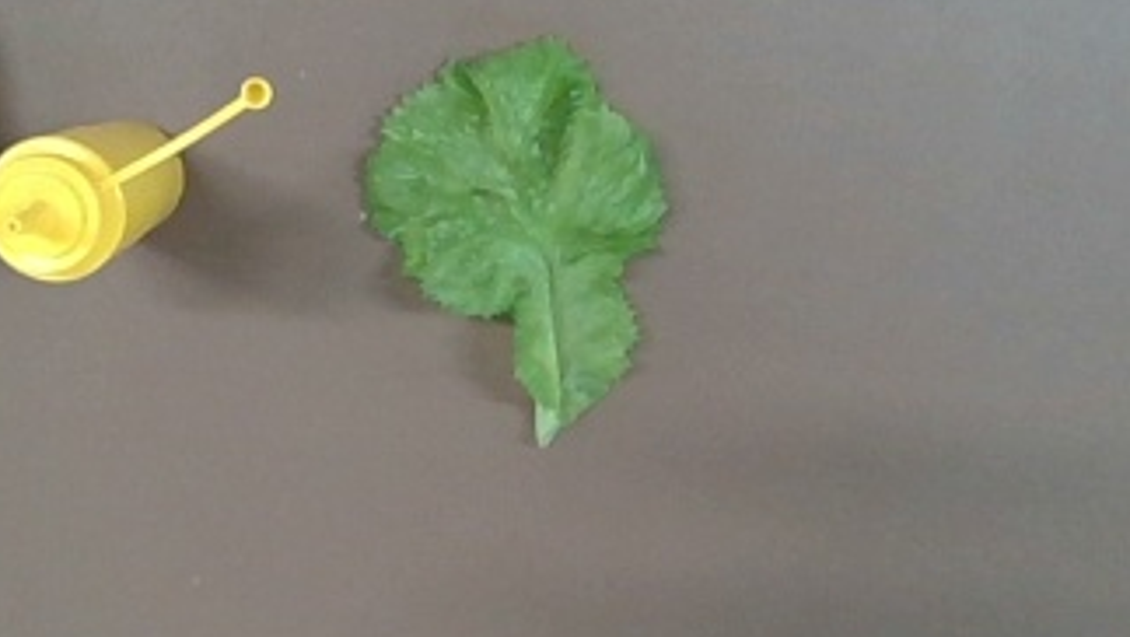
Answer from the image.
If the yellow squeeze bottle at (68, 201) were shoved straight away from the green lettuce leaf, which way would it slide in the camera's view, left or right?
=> Left
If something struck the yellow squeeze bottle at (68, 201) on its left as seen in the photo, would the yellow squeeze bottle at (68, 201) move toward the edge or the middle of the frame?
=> The middle
